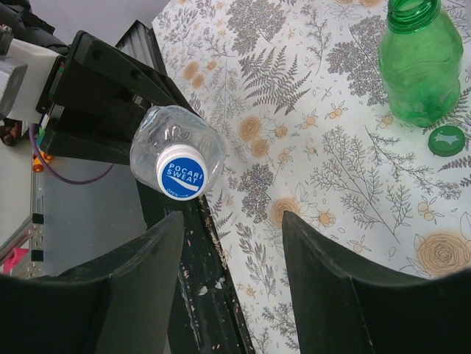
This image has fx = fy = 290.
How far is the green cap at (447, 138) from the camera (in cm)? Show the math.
True span ≈ 3.0 cm
Edges: (447, 125), (447, 155)
Apparent span = 155 - 125 = 30 px
Depth = focal length · true span / apparent span = 290 · 3.0 / 30 = 29.0 cm
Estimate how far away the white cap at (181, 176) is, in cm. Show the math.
True span ≈ 3.3 cm
Edges: (181, 144), (181, 200)
Apparent span = 200 - 144 = 56 px
Depth = focal length · true span / apparent span = 290 · 3.3 / 56 = 17.1 cm
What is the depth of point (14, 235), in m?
0.813
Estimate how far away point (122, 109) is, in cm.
28.3
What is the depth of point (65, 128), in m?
0.255
